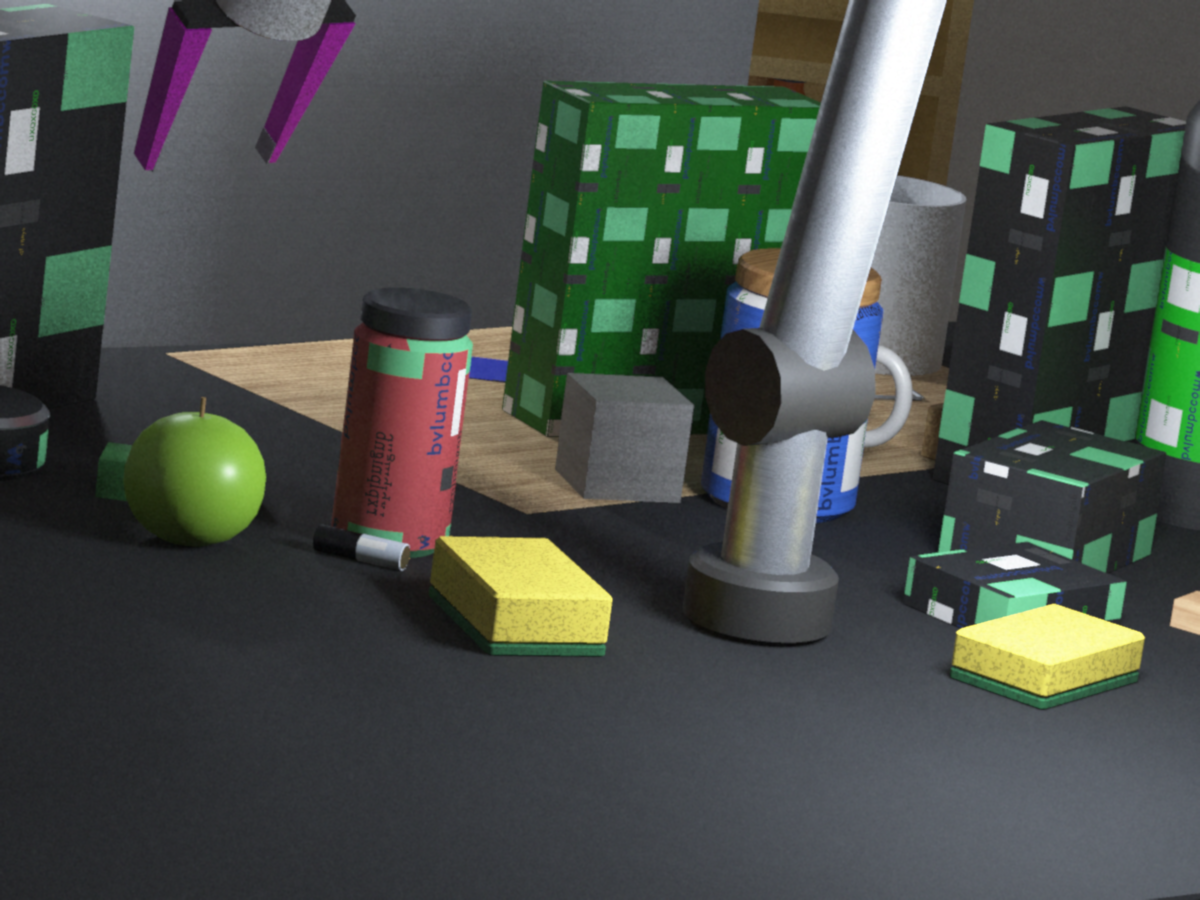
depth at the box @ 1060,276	9 ft.
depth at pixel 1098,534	9 ft.
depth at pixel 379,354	8 ft.
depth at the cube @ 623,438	9 ft.
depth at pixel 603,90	9 ft.
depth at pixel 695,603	8 ft.
